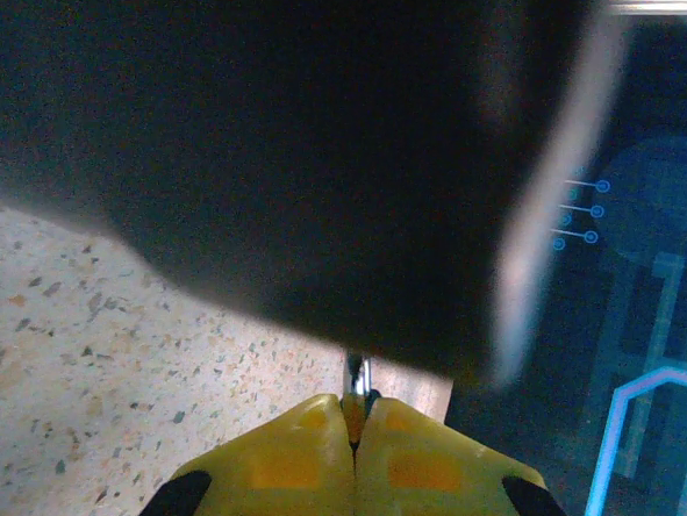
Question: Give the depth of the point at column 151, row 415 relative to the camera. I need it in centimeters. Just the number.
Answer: 10.6

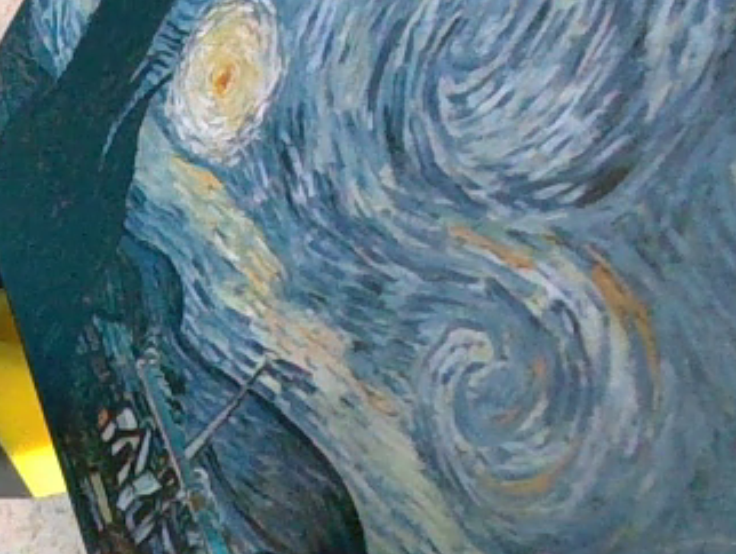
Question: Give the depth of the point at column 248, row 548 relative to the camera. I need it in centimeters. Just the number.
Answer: 10.5

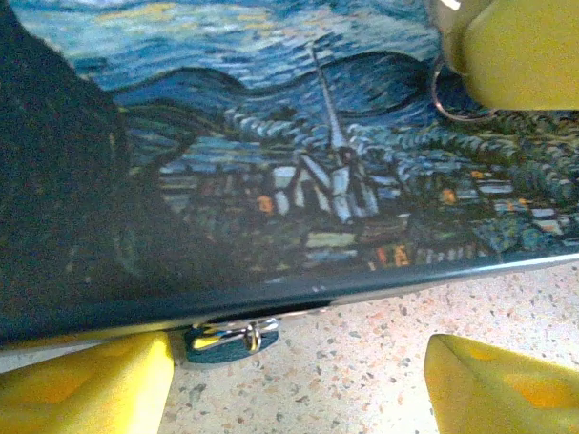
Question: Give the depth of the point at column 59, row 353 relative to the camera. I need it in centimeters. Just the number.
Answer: 10.3

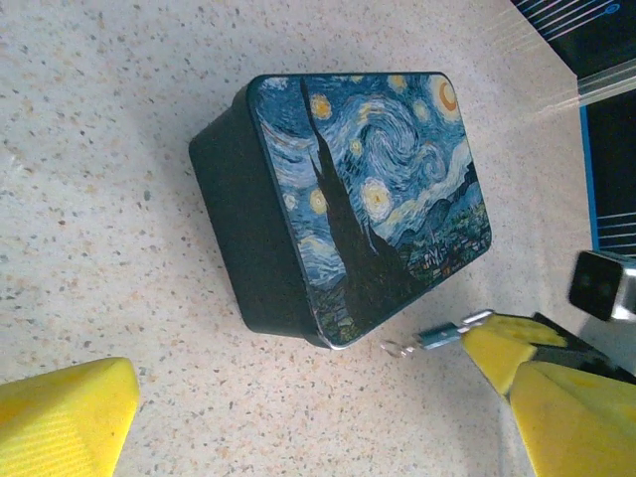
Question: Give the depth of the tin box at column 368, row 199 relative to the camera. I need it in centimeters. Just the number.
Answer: 20.1

